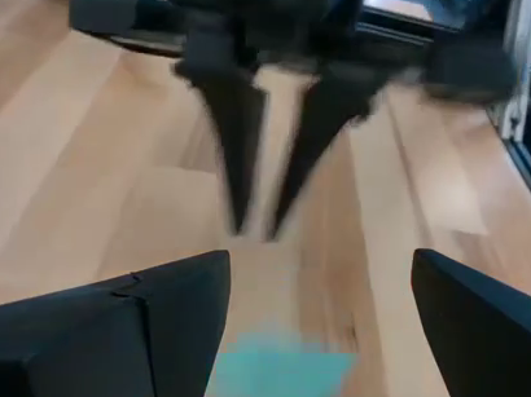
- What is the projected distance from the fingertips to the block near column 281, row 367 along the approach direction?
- Still 4.5 centimeters.
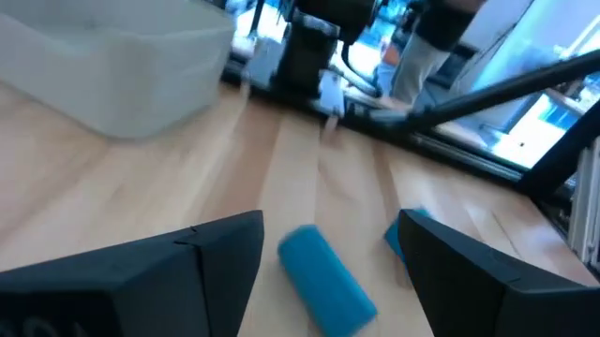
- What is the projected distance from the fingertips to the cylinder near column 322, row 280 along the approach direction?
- Still 3.9 centimeters.
